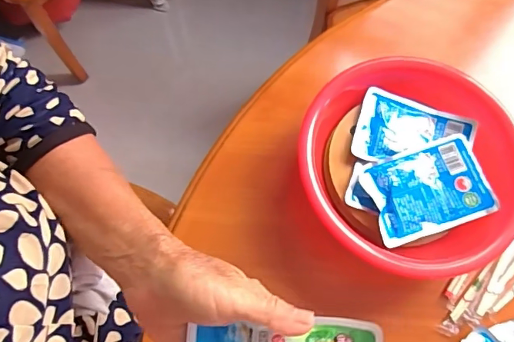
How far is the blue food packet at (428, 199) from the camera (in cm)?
46.3
